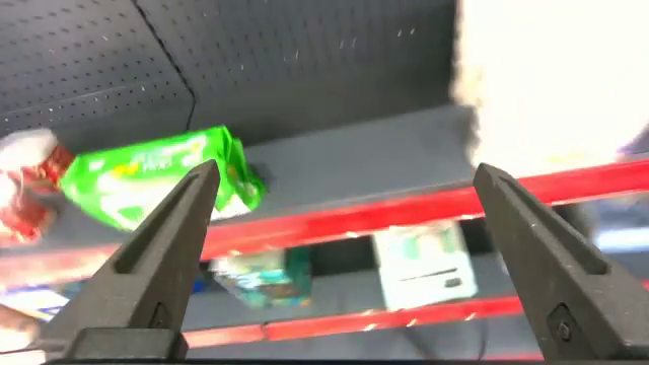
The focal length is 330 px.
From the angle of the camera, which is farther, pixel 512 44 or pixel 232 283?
pixel 232 283

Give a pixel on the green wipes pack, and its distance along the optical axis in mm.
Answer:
(152, 183), 356 mm

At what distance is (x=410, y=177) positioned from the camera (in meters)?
0.40

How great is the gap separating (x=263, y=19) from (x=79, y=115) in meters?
0.40

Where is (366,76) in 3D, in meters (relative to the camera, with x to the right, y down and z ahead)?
(0.069, -0.179, 0.548)

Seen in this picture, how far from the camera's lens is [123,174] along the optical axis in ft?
1.20

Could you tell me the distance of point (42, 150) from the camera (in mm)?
471

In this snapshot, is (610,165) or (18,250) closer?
(610,165)

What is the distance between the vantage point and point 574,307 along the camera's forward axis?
2.93 inches

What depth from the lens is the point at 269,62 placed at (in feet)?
1.86

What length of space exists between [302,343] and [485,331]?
535 millimetres

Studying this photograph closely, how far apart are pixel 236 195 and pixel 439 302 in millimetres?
486

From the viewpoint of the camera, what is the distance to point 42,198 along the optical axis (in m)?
0.50

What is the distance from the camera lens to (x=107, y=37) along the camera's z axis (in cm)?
53.1

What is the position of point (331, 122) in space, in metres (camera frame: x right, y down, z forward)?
(0.010, -0.095, 0.496)

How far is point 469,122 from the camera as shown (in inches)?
17.35

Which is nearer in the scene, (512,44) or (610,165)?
(512,44)

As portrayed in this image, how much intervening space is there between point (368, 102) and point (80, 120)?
1.796ft
